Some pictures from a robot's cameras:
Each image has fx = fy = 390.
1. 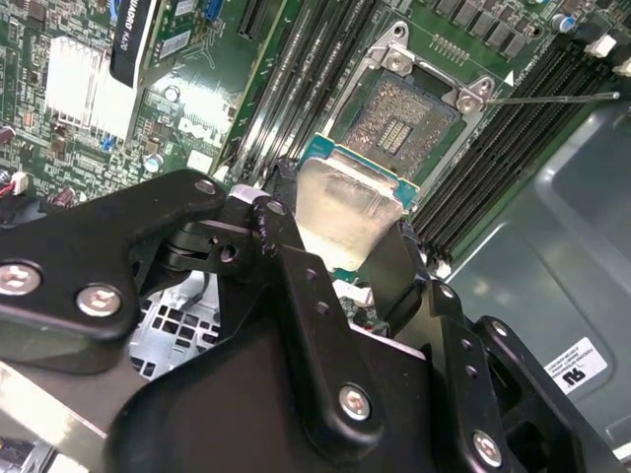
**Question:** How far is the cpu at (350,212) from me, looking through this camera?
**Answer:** About 0.146 meters.

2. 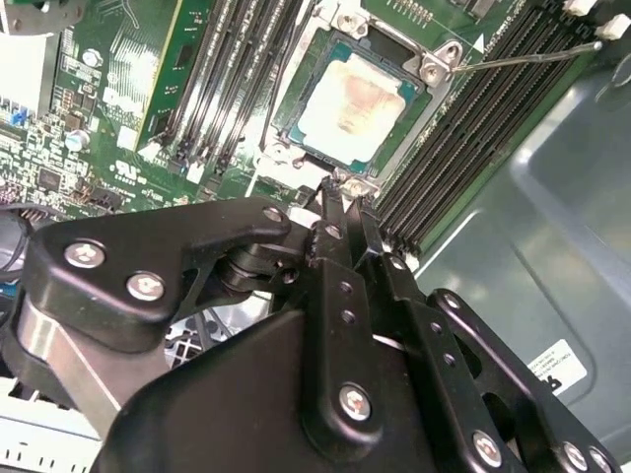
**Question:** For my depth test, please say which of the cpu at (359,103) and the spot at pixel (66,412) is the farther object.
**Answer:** The spot at pixel (66,412) lies farther out.

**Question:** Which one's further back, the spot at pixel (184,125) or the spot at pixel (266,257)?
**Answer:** It's the spot at pixel (184,125).

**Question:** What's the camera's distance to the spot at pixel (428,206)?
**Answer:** Depth: 0.228 meters.

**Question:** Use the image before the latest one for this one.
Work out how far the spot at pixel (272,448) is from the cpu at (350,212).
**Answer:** Around 0.100 meters, point to point.

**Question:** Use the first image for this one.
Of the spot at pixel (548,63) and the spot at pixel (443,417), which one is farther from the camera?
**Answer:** The spot at pixel (548,63), I'd say.

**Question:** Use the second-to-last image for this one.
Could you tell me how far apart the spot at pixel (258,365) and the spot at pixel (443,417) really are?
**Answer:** That's roughly 0.036 meters.

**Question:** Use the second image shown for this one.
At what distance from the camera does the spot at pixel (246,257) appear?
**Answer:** About 0.106 meters from the camera.

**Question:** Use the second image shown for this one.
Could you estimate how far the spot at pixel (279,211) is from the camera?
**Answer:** It's roughly 0.119 meters from the lens.

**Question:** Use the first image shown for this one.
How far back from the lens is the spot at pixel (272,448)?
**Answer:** Somewhere near 0.056 meters.

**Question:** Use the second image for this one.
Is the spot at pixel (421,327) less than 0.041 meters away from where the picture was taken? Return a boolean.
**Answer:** False

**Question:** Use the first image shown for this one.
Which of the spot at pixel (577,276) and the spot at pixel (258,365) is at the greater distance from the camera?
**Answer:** The more distant is the spot at pixel (577,276).

